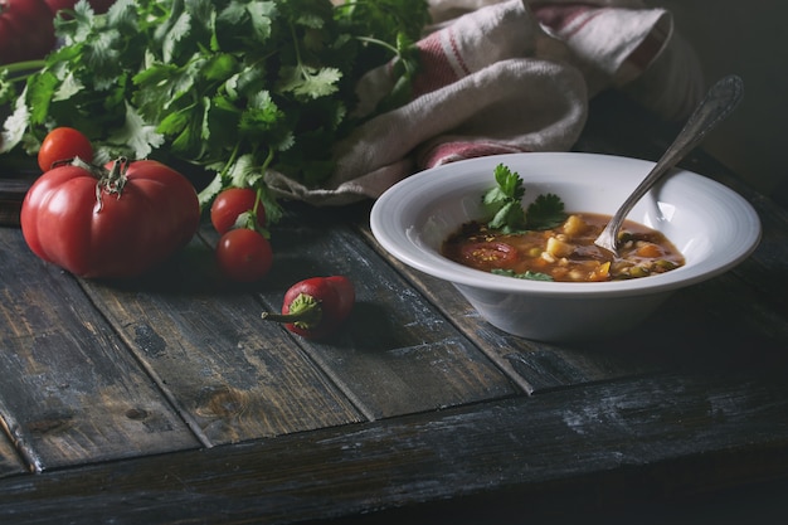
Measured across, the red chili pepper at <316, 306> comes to 3 centimeters.
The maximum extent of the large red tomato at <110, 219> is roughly 11 centimeters.
